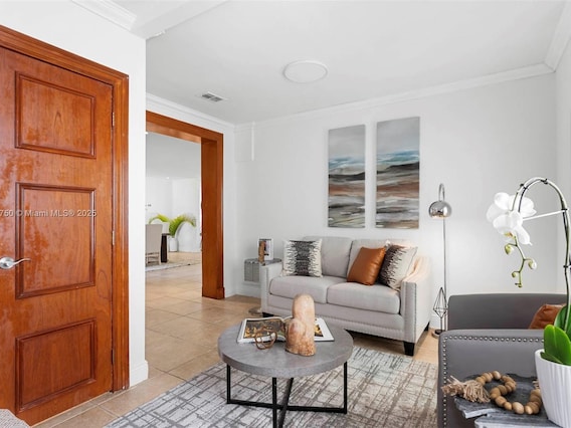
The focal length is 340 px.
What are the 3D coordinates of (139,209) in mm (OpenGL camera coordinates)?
(-1068, 33, -2465)

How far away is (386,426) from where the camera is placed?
6.24 ft

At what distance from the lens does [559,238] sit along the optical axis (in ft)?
9.83

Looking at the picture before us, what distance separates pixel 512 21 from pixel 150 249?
7.80 metres

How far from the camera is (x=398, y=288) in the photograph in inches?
122

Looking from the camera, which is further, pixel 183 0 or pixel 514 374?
pixel 183 0

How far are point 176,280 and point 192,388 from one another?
14.0ft

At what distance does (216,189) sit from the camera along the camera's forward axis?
4.86 meters

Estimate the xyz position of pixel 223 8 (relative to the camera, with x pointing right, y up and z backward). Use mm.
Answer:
(-410, 1366, -2234)

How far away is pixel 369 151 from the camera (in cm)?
402

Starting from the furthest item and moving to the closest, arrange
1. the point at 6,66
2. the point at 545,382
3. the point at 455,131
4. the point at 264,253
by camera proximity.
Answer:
the point at 264,253 → the point at 455,131 → the point at 6,66 → the point at 545,382

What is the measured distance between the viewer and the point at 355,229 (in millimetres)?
4115

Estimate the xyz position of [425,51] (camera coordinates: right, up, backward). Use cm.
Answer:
(117, 135, -278)

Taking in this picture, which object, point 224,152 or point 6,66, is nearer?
point 6,66

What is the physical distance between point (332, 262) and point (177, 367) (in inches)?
77.2

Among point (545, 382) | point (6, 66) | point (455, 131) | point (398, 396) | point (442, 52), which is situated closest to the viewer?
point (545, 382)

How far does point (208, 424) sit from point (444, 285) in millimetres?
2652

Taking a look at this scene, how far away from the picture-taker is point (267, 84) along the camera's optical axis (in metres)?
3.50

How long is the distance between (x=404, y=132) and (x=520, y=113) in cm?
108

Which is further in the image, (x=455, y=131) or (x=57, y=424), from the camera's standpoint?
(x=455, y=131)

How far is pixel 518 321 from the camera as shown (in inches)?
76.4

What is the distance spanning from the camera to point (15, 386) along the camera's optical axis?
1842 mm

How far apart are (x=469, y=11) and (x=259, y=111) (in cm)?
267
